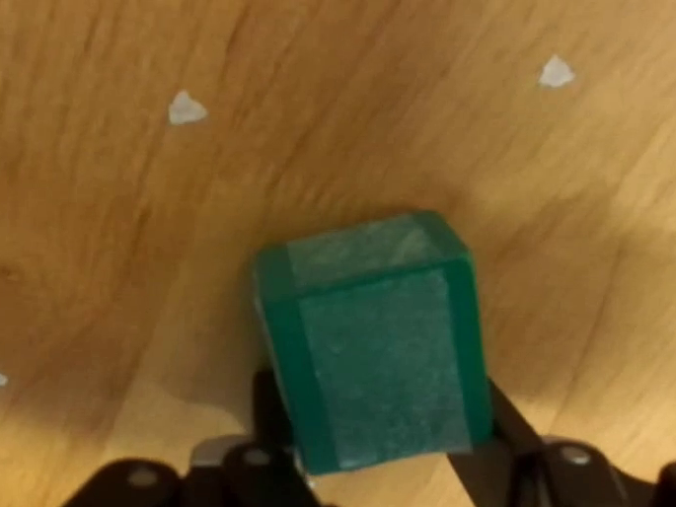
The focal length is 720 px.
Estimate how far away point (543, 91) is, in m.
0.143
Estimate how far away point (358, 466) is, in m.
0.141
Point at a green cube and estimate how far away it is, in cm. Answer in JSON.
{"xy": [386, 354], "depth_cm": 13.2}
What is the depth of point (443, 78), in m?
0.141
